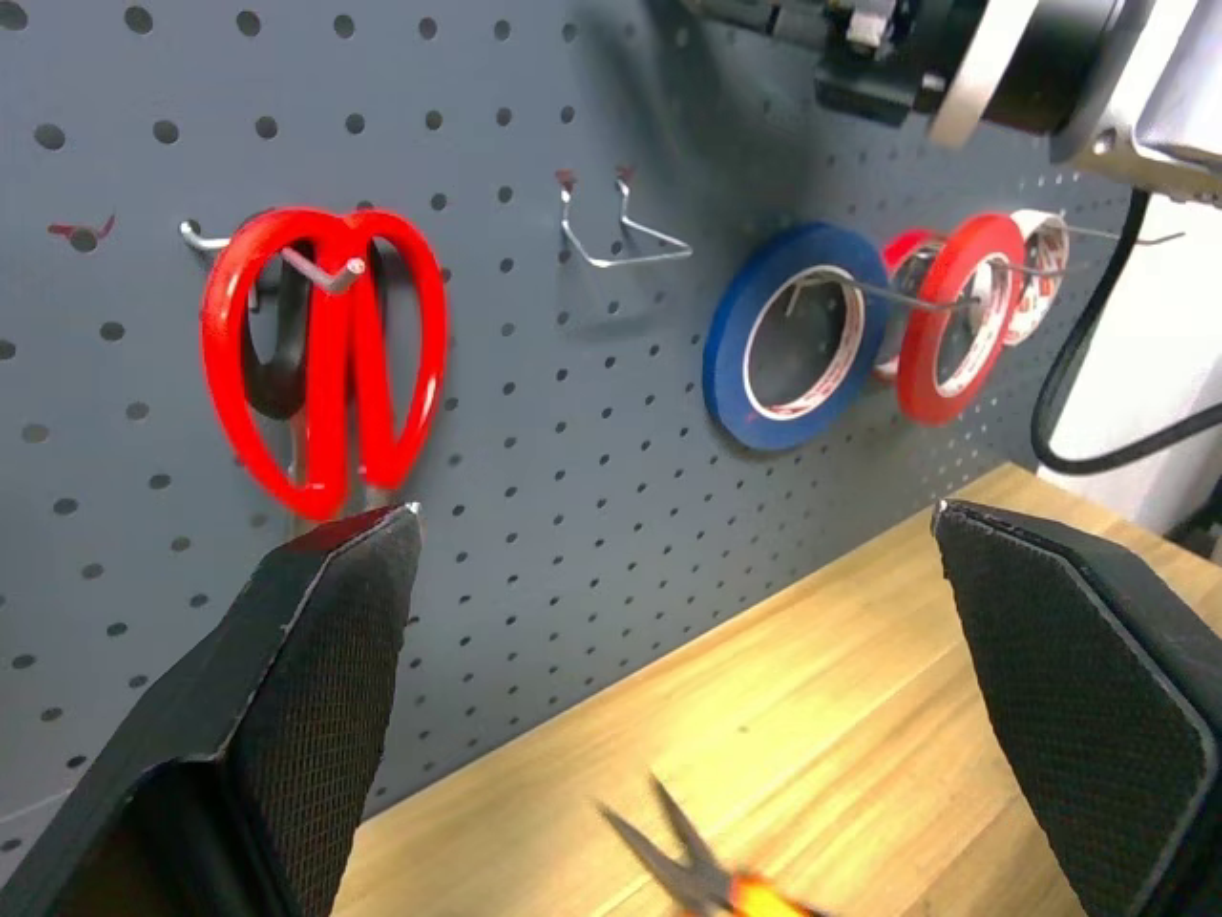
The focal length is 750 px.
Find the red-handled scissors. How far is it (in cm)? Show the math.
Position in the image: (346, 323)
Edge pixels: (205, 364), (443, 364)
Size in pixels = 443 - 205 = 238 px
Real size ≈ 7.1 cm
Distance from the camera = focal length * real size / size in pixels = 750 * 7.1 / 238 = 22.4 cm
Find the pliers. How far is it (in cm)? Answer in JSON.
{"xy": [697, 883], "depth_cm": 34.0}
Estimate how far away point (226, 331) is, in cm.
18.9
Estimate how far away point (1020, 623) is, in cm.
8.3
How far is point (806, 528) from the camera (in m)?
0.486
